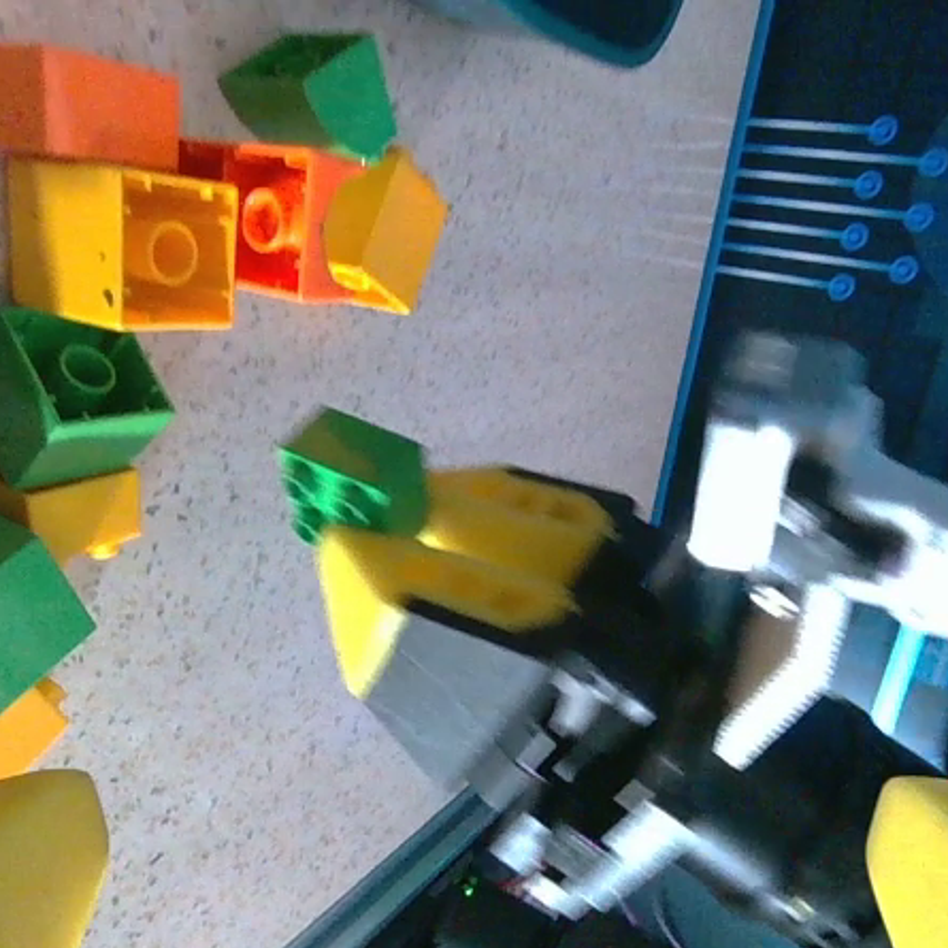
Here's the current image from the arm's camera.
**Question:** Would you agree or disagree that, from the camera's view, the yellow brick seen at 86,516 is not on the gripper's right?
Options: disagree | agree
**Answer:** agree

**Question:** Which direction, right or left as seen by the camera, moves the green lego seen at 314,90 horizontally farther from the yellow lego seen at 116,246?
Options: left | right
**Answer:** right

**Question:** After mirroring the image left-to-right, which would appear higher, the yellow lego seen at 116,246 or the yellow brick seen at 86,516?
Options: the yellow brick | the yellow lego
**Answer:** the yellow lego

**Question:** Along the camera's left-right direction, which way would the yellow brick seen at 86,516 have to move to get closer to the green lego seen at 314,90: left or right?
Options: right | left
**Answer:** right

